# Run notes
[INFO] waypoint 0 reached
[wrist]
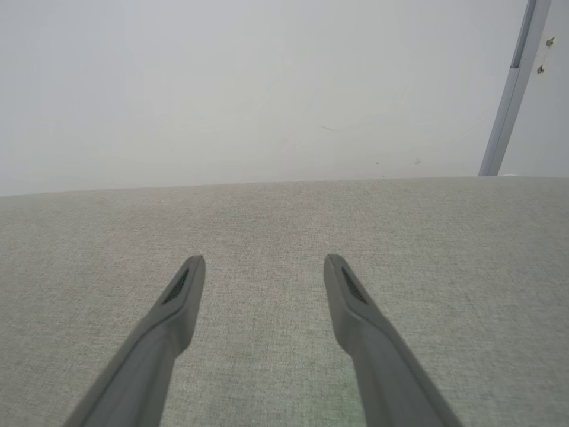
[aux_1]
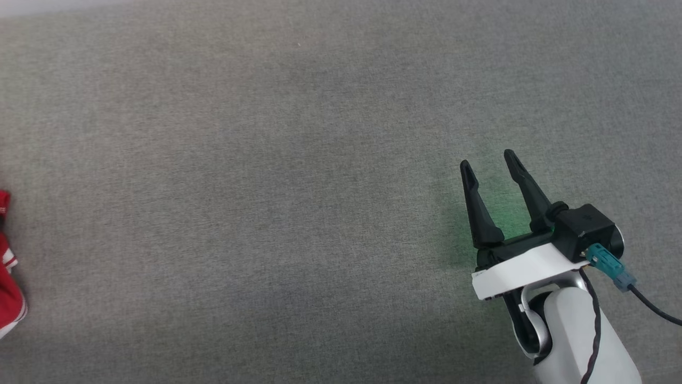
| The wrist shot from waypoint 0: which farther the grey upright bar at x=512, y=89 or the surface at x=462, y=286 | grey upright bar at x=512, y=89 |
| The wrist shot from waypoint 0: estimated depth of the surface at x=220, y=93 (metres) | 0.46 |
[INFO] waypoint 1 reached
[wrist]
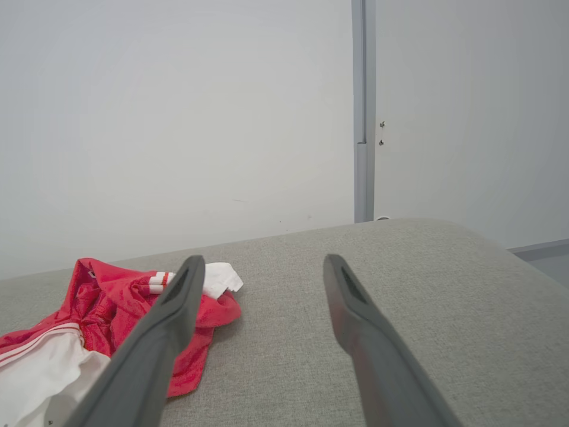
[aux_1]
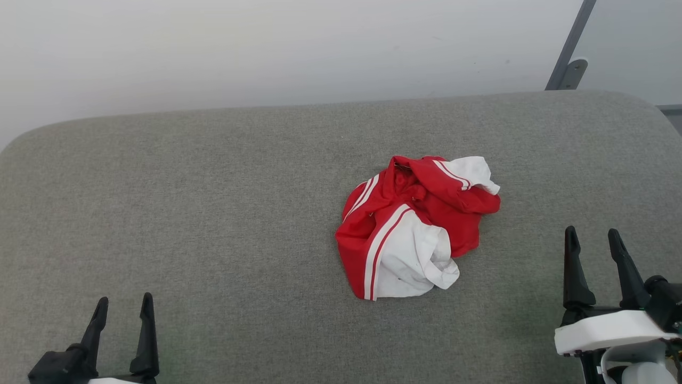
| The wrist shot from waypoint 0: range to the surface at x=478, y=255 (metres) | 0.23 |
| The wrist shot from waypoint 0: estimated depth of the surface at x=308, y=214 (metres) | 0.28 |
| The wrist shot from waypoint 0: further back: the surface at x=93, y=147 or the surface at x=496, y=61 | surface at x=93, y=147 |
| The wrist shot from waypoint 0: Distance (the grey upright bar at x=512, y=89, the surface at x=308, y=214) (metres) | 0.45 |
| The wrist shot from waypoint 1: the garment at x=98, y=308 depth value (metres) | 0.24 |
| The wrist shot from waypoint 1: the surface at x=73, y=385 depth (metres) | 0.18 |
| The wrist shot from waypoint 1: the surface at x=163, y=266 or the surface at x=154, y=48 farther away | surface at x=154, y=48 |
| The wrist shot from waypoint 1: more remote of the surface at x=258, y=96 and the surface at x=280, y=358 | surface at x=258, y=96 |
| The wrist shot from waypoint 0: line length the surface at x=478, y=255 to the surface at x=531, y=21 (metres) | 0.44 |
